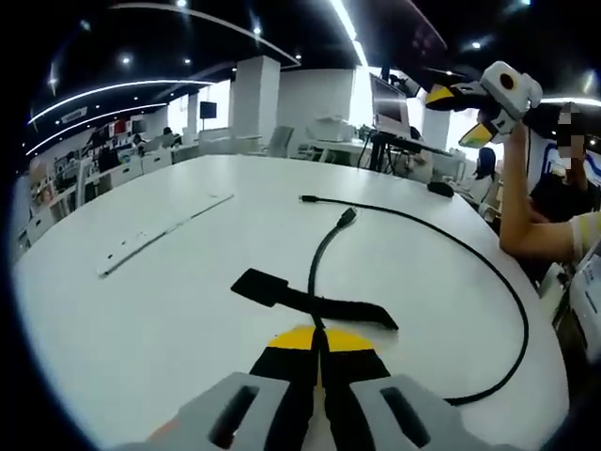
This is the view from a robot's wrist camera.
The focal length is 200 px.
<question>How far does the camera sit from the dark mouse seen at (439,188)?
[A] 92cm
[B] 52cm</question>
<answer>B</answer>
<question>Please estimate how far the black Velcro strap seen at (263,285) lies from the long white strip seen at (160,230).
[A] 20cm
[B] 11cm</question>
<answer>A</answer>
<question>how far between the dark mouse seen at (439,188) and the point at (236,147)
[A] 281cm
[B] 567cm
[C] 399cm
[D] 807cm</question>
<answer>A</answer>
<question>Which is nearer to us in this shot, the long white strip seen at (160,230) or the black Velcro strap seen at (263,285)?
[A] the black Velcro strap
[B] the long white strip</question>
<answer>A</answer>
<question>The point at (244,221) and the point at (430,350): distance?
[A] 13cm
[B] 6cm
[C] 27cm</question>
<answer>C</answer>
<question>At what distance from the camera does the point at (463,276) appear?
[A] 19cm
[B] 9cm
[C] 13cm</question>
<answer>A</answer>
